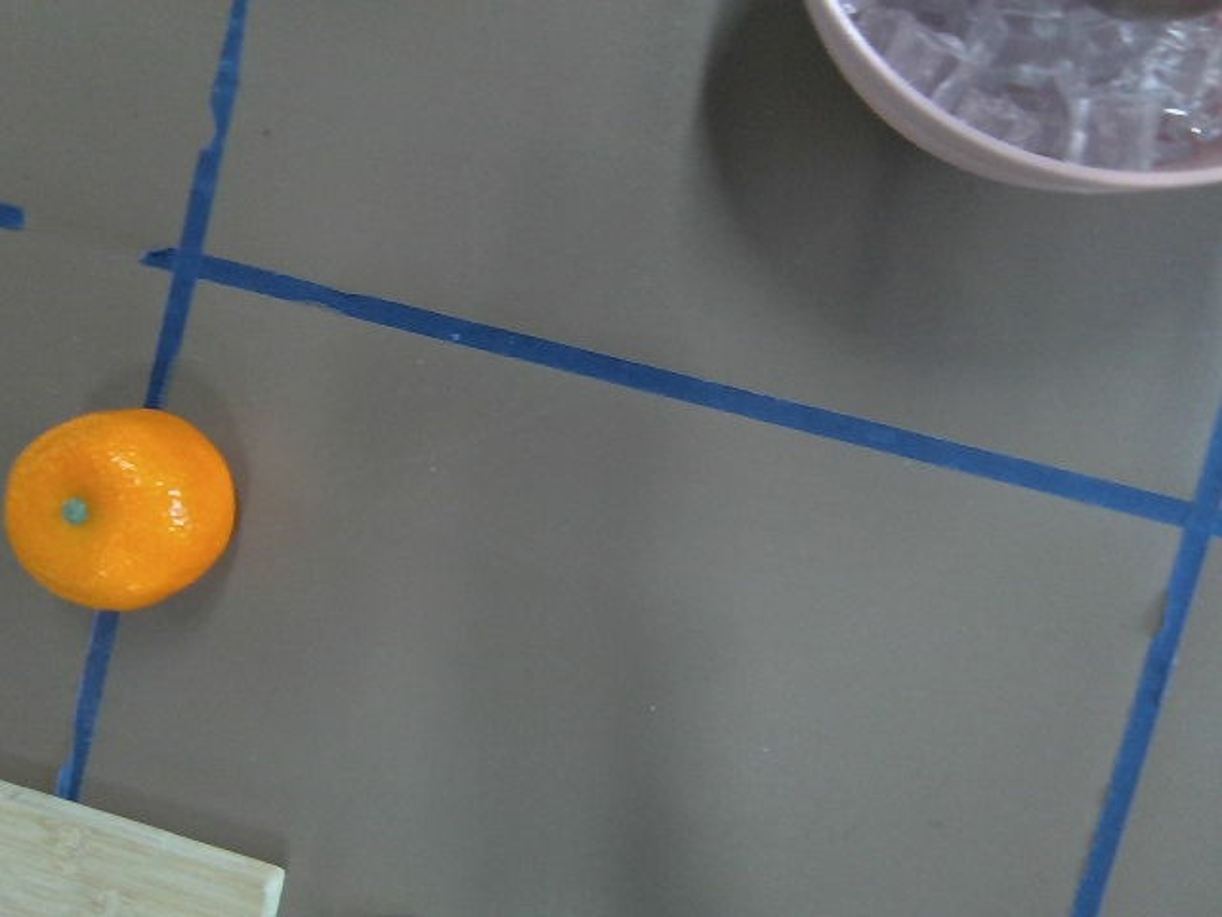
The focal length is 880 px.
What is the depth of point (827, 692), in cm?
34.0
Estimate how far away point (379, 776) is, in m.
0.356
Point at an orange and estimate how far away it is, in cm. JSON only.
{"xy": [121, 501], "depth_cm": 30.2}
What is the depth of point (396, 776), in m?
0.355
